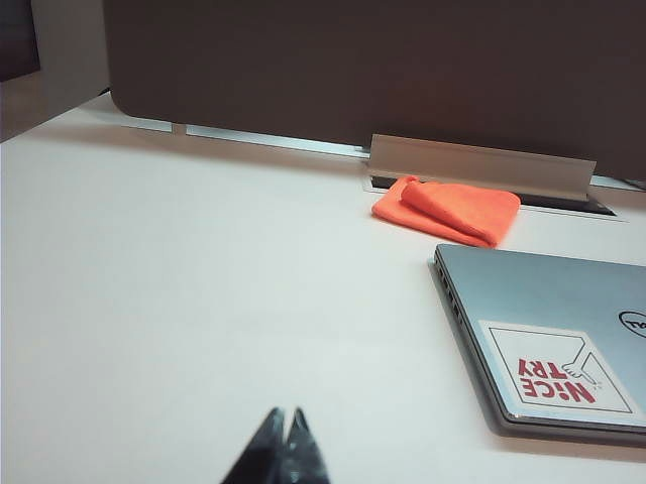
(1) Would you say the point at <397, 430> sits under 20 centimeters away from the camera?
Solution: No.
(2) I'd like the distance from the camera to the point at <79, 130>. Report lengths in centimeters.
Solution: 74.6 centimeters.
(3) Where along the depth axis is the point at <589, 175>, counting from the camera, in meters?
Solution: 0.767 meters.
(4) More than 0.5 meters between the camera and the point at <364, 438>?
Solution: No.
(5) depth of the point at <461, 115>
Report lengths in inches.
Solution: 29.6 inches.
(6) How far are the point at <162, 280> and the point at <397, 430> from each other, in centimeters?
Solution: 24.0 centimeters.
